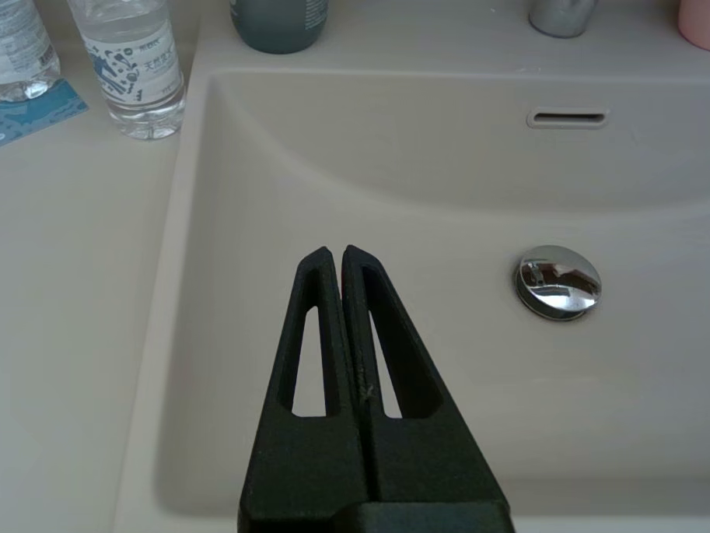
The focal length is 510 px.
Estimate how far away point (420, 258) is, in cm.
44.2
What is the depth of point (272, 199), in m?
0.425
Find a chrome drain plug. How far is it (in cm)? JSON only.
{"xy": [557, 281], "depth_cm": 41.8}
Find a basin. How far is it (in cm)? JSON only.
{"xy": [416, 179], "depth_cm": 44.9}
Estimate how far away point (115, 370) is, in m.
0.313
